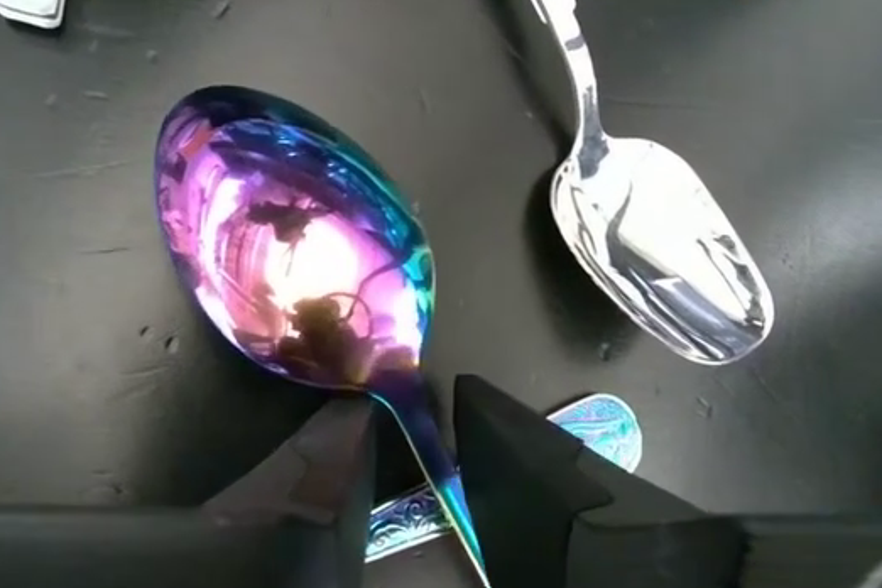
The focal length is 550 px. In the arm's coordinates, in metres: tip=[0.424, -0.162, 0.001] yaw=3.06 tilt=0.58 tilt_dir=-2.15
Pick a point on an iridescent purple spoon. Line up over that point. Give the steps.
Iridescent purple spoon: pixel (298, 245)
Spot straight below the gripper: (412, 396)
Offset right in the picture ≈ -0.027 m
Offset up in the picture ≈ 0.024 m
Picture right, in the arm's axes = (cos(yaw), sin(yaw)) = (cos(3.06), sin(3.06)) = (-0.997, 0.082)
Picture up, in the arm's axes = (-sin(yaw), cos(yaw)) = (-0.082, -0.997)
Move = offset right × picture right + offset up × picture up = -0.027 × (-0.997, 0.082) + 0.024 × (-0.082, -0.997) = (0.025, -0.026) m
Goal = tip + move = (0.424, -0.162) + (0.025, -0.026) = (0.449, -0.188) m
Length of the move = √(0.025² + (-0.026)²) = 0.036 m
Lined up to begin with (within 0.02 m)? 0.036 ≥ 0.02, so no
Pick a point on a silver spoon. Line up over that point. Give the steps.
Silver spoon: pixel (661, 261)
Spot straight below the gripper: (412, 396)
Offset right in the picture ≈ 0.050 m
Offset up in the picture ≈ 0.027 m
Picture right, in the arm's axes = (cos(yaw), sin(yaw)) = (cos(3.06), sin(3.06)) = (-0.997, 0.082)
Picture up, in the arm's axes = (-sin(yaw), cos(yaw)) = (-0.082, -0.997)
Move = offset right × picture right + offset up × picture up = 0.050 × (-0.997, 0.082) + 0.027 × (-0.082, -0.997) = (-0.052, -0.023) m
Goal = tip + move = (0.424, -0.162) + (-0.052, -0.023) = (0.372, -0.185) m
Length of the move = √((-0.052)² + (-0.023)²) = 0.057 m
Lined up to begin with (within 0.02 m)? 0.057 ≥ 0.02, so no
